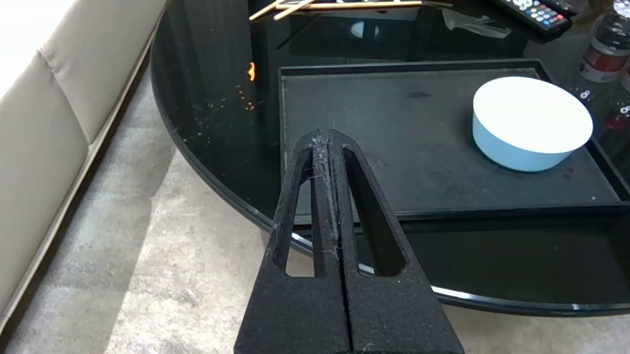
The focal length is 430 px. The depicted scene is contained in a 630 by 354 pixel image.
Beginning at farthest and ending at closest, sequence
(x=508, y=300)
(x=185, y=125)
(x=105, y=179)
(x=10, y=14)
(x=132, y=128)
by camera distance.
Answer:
(x=132, y=128)
(x=105, y=179)
(x=10, y=14)
(x=185, y=125)
(x=508, y=300)

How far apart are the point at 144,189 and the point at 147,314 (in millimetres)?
308

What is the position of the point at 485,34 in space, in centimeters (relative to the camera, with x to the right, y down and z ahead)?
(25.9, -21.6, 65.5)

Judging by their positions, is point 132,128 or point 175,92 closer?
point 175,92

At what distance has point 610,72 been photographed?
0.601 meters

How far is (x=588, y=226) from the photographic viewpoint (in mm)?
437

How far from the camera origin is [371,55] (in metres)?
0.617

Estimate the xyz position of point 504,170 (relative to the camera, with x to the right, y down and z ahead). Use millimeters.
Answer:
(207, -7, 477)

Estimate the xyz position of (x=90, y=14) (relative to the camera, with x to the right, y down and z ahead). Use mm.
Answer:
(-445, -323, 811)

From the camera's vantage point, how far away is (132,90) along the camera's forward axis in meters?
1.191

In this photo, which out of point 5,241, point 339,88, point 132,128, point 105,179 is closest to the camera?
point 339,88

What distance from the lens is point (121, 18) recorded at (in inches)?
37.84

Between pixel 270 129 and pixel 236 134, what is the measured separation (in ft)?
0.135

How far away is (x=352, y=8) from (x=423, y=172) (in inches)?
14.13

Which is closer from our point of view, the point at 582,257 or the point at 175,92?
the point at 582,257

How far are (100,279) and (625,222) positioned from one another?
85.5cm

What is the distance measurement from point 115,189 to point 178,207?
0.169 metres

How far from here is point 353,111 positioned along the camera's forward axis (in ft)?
1.749

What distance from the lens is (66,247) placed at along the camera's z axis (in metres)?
0.879

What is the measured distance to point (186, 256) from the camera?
871 millimetres

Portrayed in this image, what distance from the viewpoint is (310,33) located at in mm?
647

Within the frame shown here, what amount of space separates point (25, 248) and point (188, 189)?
0.363m

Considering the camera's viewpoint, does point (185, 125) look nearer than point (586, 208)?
No
